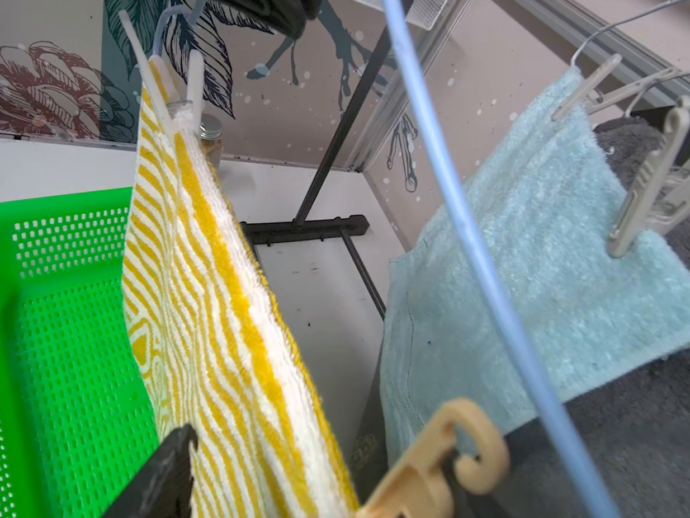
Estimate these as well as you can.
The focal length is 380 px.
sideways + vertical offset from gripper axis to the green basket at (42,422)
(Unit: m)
0.248 m to the left, 0.218 m down
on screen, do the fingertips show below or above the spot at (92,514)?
above
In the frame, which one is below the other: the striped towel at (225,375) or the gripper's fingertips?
the gripper's fingertips
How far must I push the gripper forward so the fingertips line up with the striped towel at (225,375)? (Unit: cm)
5.2 cm
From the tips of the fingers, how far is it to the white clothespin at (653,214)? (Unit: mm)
209 mm
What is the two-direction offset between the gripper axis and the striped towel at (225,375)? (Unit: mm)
34 mm to the left, 32 mm down
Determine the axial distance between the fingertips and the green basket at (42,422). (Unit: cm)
17.5 cm
